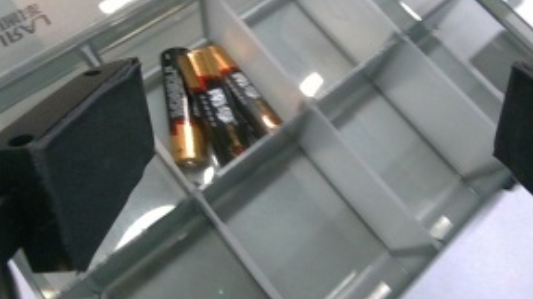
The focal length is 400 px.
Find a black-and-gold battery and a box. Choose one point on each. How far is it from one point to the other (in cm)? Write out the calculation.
Black-and-gold battery: pixel (186, 138), depth: about 15.5 cm
Box: pixel (272, 246), depth: about 15.9 cm
Offset in the image plane: about 5.4 cm
Depth offset = 15.9 - 15.5 = 0.4 cm
Total distance = sqrt(offset in the image plane^2 + depth offset^2) = sqrt(5.4^2 + 0.4^2) = 5.4 cm
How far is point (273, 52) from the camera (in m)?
0.190
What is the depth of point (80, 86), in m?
0.078
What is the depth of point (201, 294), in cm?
14.9
